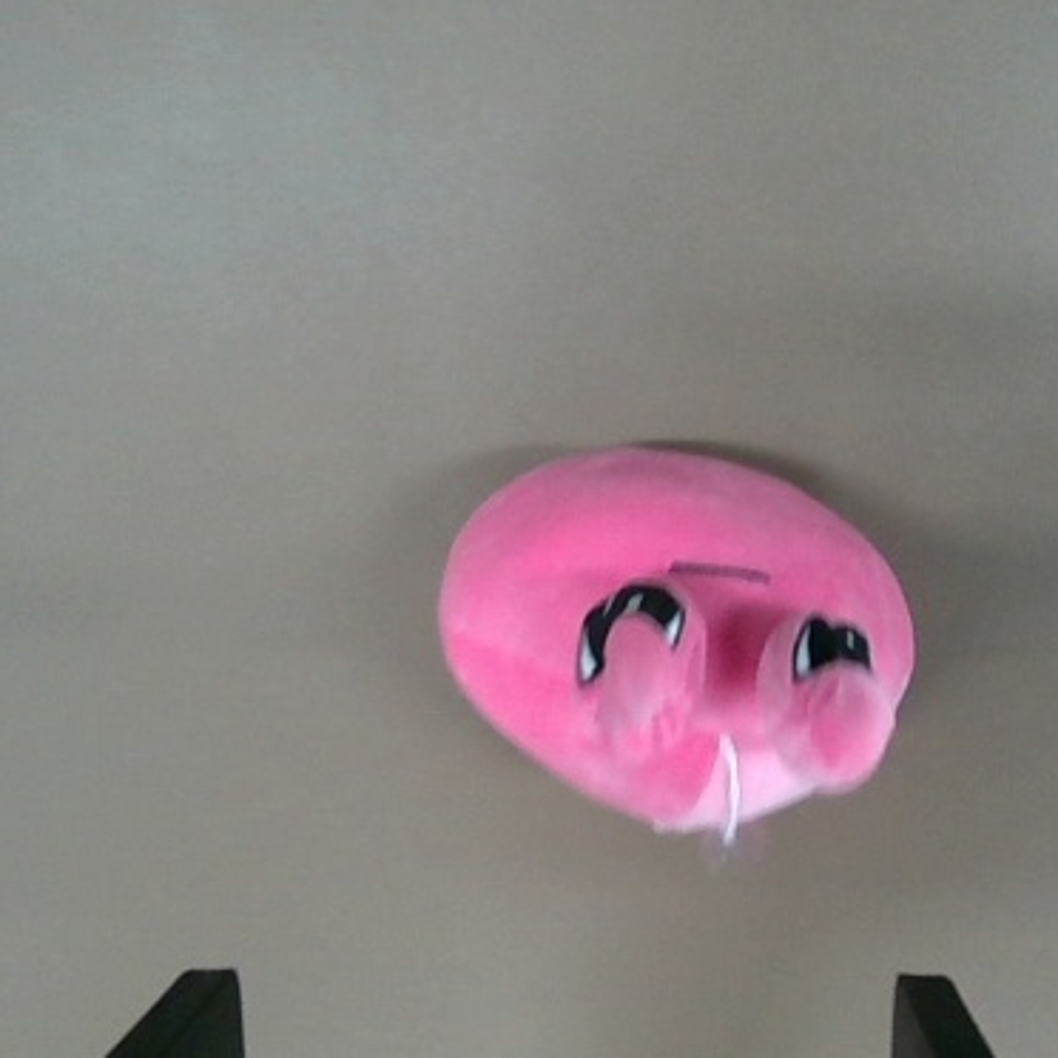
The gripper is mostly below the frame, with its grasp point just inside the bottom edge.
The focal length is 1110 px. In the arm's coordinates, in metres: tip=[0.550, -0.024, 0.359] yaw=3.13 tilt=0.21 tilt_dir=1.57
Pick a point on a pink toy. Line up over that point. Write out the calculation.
Pink toy: pixel (669, 624)
Going straight down, the gripper lands at: (601, 649)
Gap right in the image ≈ 0.022 m
Gap up in the image ≈ 0.008 m
Image right, in the arm's axes = (cos(yaw), sin(yaw)) = (cos(3.13), sin(3.13)) = (-1.000, 0.012)
Image up, in the arm's axes = (-sin(yaw), cos(yaw)) = (-0.012, -1.000)
Move = gap right × image right + gap up × image up = 0.022 × (-1.000, 0.012) + 0.008 × (-0.012, -1.000) = (-0.022, -0.008) m
Goal = tip + move = (0.550, -0.024) + (-0.022, -0.008) = (0.528, -0.032) m
Distance to move = √((-0.022)² + (-0.008)²) = 0.023 m
Lined up before the move (within 0.02 m)? 0.023 ≥ 0.02, so no
